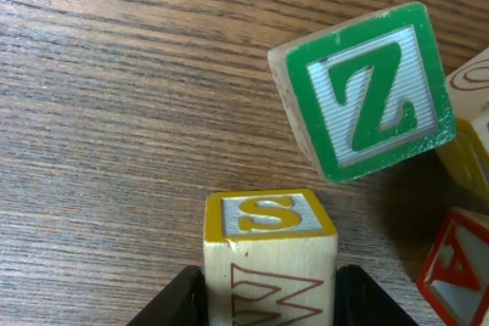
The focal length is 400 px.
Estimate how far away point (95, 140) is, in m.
0.106
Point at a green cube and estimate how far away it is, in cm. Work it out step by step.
Location: (357, 73)
Edge pixels: (342, 23), (392, 163)
Span in pixels = sqrt((392 - 342)^2 + (163 - 23)^2) = 149 px
Actual span: about 3.1 cm
Distance = focal length * actual span / span in pixels = 400 * 3.1 / 149 = 8.3 cm
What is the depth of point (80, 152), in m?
0.106
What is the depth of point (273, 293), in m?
0.088
